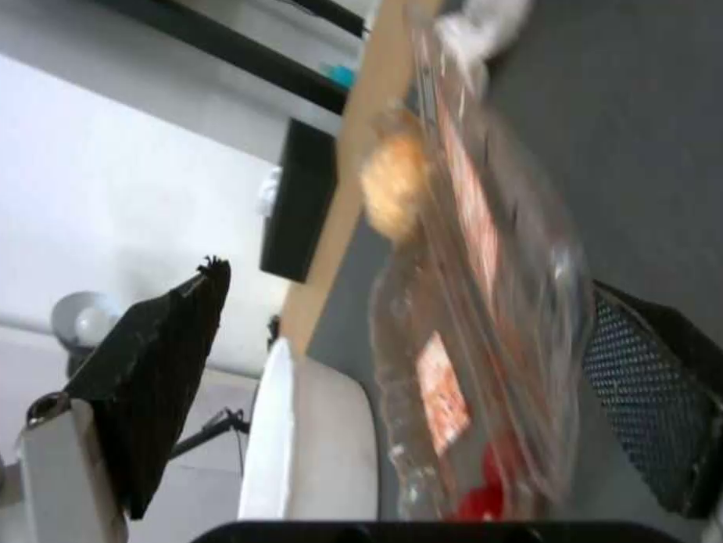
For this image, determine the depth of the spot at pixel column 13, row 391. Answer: That's 931 mm.
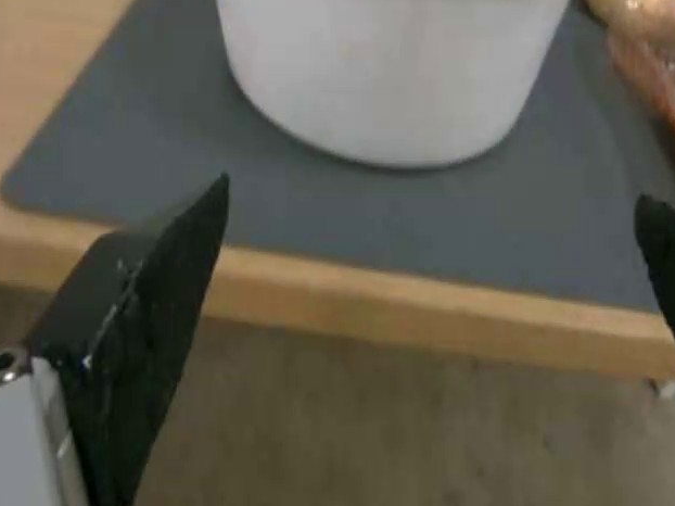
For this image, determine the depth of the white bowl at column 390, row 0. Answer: That's 219 mm.
